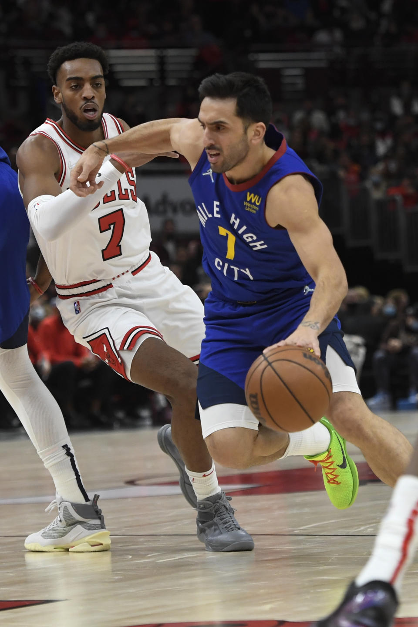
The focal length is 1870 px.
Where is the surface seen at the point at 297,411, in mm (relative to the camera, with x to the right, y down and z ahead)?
(305, 337, 6430)

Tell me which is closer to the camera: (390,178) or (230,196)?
(230,196)

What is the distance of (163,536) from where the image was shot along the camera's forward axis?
343 inches

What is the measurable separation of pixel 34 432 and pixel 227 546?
1422 millimetres

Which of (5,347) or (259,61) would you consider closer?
(5,347)

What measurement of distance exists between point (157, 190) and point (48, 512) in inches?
830

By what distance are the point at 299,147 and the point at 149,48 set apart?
167 inches

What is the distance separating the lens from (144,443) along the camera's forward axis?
20031 mm

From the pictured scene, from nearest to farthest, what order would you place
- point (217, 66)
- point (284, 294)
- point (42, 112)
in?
point (284, 294), point (42, 112), point (217, 66)

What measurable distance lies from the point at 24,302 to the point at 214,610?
3.54 meters

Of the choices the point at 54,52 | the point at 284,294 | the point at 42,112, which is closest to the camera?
the point at 284,294

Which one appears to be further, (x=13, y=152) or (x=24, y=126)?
(x=24, y=126)

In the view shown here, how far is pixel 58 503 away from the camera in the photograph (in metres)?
8.80

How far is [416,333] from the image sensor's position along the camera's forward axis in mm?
28344

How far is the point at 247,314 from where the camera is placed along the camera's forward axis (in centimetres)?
788

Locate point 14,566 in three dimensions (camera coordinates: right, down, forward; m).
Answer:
(-0.80, 1.04, 7.64)

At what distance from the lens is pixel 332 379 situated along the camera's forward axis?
282 inches

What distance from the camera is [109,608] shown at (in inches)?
227

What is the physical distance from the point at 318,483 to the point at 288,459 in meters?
4.15

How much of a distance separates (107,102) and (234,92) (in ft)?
91.1

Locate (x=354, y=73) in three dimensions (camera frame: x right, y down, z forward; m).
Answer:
(3.17, -5.23, 40.69)

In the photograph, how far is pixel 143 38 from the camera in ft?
125

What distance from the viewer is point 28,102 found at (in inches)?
1288
